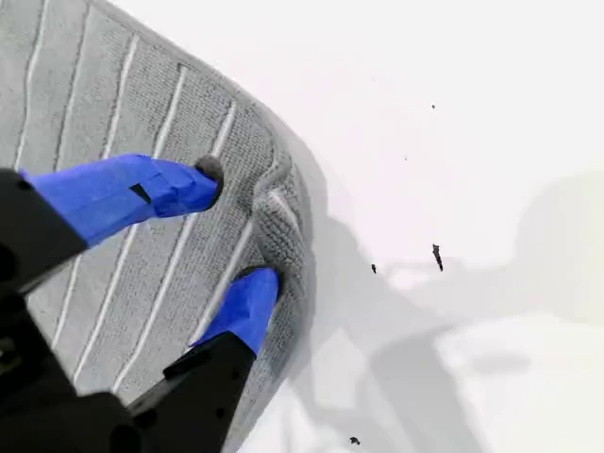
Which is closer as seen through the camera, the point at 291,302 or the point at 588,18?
the point at 588,18

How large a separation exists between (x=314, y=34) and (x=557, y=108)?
77mm

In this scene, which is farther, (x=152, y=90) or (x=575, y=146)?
(x=152, y=90)

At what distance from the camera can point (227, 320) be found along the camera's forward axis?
112 mm

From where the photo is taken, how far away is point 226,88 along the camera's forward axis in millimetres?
152

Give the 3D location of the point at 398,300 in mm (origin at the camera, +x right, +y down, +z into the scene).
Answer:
(32, 26, 148)

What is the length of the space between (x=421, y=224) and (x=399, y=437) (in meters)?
0.08

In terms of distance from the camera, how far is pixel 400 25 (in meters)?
0.13

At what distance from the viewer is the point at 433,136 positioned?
131mm

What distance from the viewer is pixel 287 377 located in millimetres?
176

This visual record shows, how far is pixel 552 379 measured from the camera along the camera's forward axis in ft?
0.43

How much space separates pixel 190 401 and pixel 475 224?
0.10 m

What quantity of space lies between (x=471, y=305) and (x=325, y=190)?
62mm

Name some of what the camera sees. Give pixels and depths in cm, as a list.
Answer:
- towel (95, 113): 17.5 cm

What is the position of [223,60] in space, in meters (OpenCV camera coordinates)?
(-0.030, -0.061, 0.158)

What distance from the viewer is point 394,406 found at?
159 millimetres

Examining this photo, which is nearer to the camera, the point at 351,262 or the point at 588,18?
the point at 588,18

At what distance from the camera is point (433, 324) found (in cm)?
14.4
